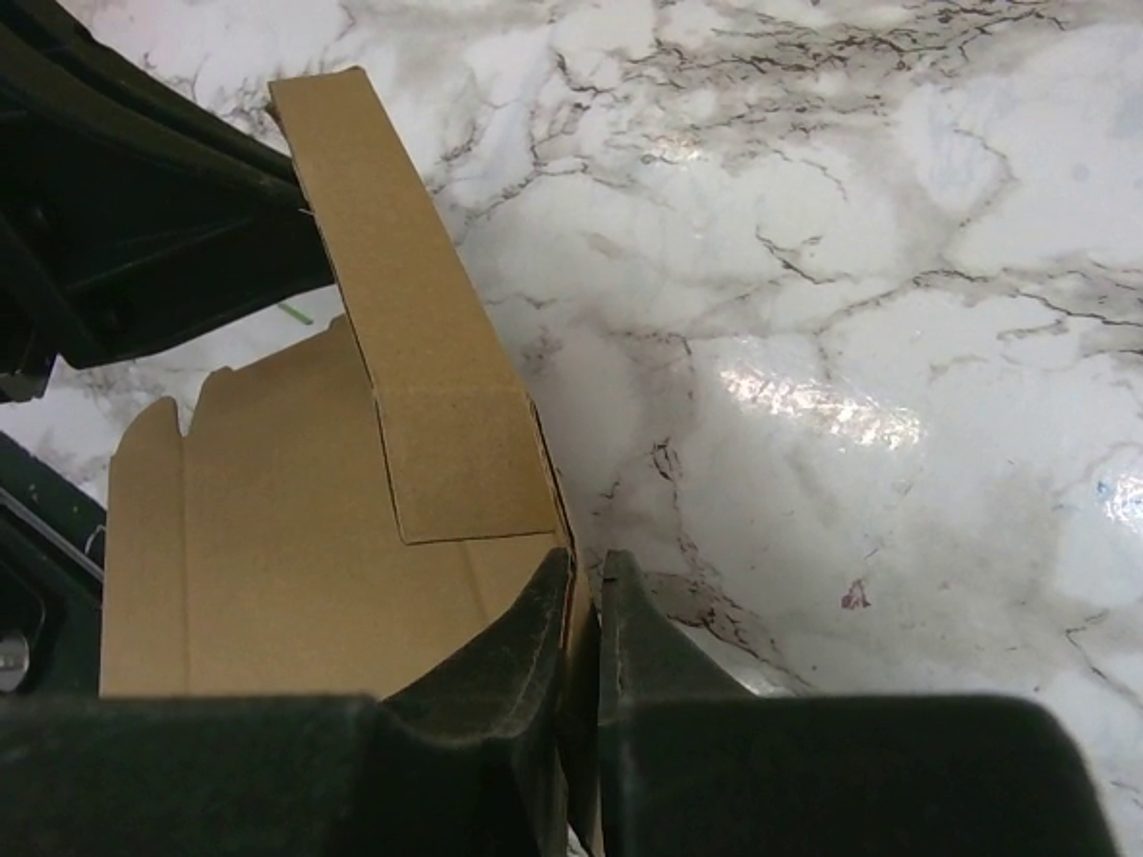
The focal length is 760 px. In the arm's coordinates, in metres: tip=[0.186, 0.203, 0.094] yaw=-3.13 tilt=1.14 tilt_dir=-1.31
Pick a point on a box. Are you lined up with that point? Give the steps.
Box: pixel (354, 503)
Spot straight below the gripper: (731, 586)
Gap right in the image ≈ -0.089 m
Gap up in the image ≈ 0.022 m
Image right, in the arm's axes = (cos(yaw), sin(yaw)) = (cos(-3.13), sin(-3.13)) = (-1.000, -0.012)
Image up, in the arm's axes = (-sin(yaw), cos(yaw)) = (0.012, -1.000)
Move = gap right × image right + gap up × image up = -0.089 × (-1.000, -0.012) + 0.022 × (0.012, -1.000) = (0.089, -0.021) m
Target = tip + move = (0.186, 0.203) + (0.089, -0.021) = (0.275, 0.182) m
Distance to move = √(0.089² + (-0.021)²) = 0.091 m
Lined up (within 0.02 m)? 0.091 ≥ 0.02, so no
